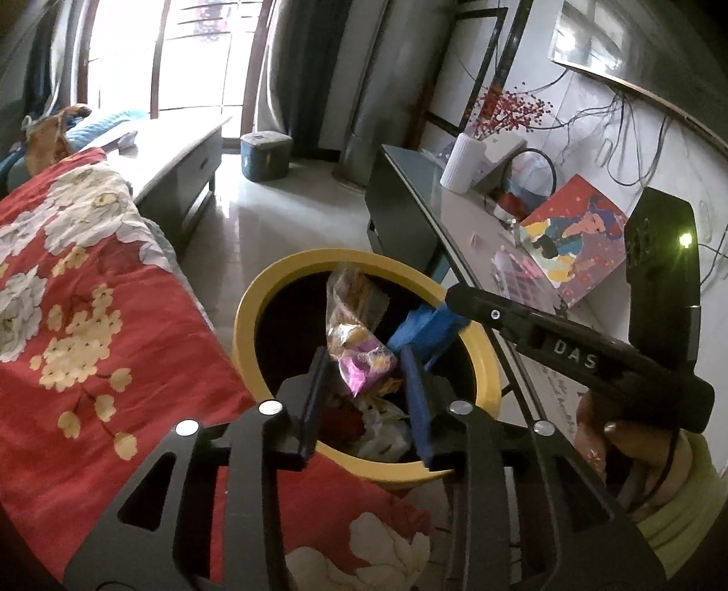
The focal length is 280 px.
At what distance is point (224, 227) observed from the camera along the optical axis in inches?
44.51

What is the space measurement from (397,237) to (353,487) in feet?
2.703

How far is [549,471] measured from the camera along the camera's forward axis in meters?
0.045

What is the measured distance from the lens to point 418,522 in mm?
126

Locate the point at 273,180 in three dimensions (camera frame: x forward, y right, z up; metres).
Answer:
(1.513, -0.532, 0.643)

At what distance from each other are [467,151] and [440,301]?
0.642m

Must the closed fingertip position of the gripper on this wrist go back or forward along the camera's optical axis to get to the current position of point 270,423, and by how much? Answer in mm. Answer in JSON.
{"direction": "back", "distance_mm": 62}

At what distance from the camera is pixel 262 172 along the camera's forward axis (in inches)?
56.29

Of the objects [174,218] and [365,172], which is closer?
[174,218]

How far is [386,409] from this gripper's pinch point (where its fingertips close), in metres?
0.234

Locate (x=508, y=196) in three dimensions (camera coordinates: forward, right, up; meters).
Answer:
(0.762, 0.456, 0.291)

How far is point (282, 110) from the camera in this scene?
142.4 centimetres

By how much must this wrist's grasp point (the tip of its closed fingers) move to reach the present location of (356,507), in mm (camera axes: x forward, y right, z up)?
(-19, -4, -76)

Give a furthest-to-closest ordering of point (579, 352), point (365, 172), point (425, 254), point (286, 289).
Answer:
point (365, 172), point (425, 254), point (286, 289), point (579, 352)

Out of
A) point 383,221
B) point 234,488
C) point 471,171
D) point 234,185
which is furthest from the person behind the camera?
point 234,185

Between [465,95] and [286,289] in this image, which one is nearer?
[286,289]

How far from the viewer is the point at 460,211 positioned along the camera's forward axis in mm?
739

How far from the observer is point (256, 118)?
58.52 inches

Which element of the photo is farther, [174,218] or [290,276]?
[174,218]

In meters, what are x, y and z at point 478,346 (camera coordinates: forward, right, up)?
(0.299, 0.132, -0.065)

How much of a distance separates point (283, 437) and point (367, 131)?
169.0 centimetres

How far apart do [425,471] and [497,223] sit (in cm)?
76.4

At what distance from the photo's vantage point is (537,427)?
0.061 metres

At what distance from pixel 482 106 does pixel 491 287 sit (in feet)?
3.117

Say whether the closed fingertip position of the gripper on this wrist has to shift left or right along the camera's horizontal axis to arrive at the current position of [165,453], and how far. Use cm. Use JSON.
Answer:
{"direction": "left", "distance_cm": 5.2}

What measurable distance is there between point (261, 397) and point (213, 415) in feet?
0.169

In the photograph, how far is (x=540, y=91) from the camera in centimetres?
66.8
